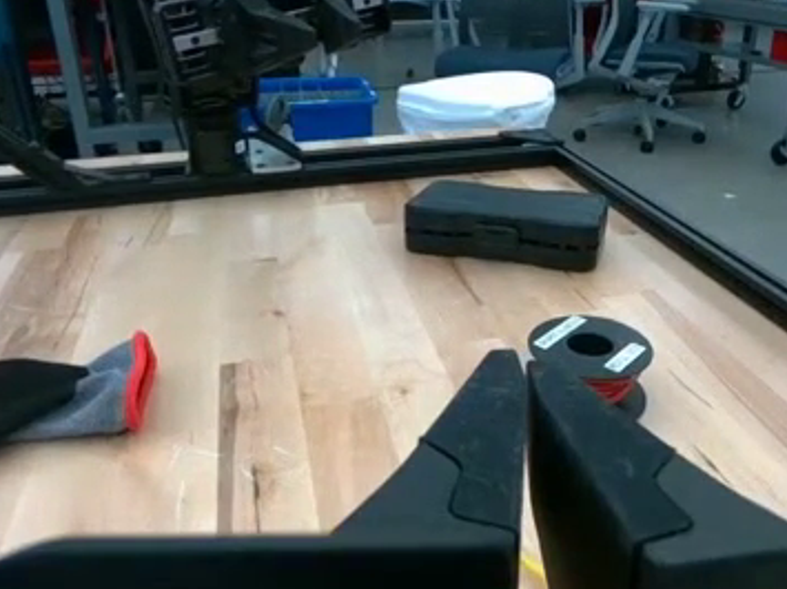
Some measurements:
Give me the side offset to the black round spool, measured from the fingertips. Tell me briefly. 6.7 cm to the right or so.
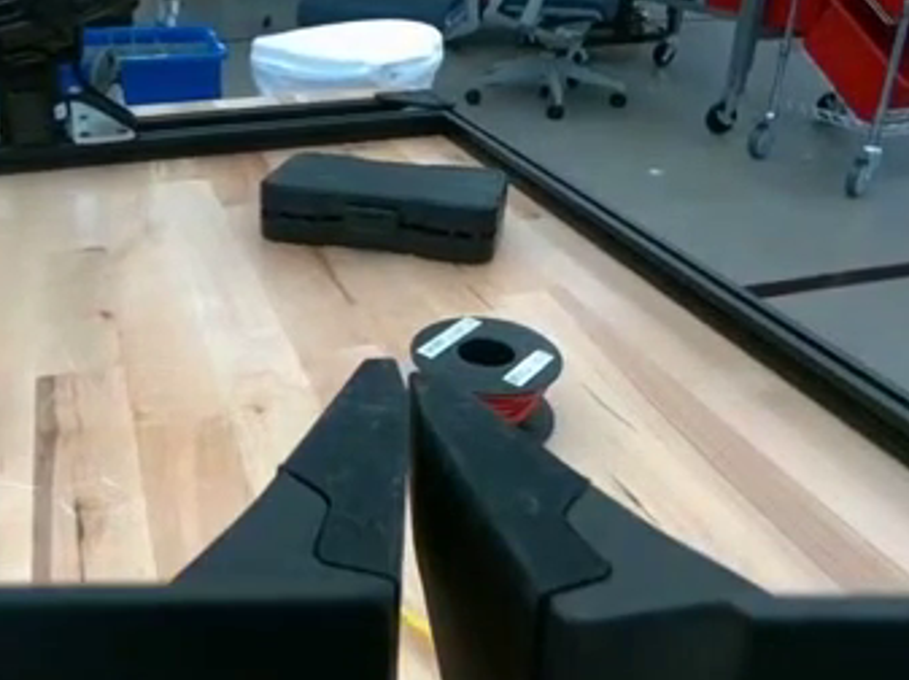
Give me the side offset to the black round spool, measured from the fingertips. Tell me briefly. 6.5 cm to the right or so.
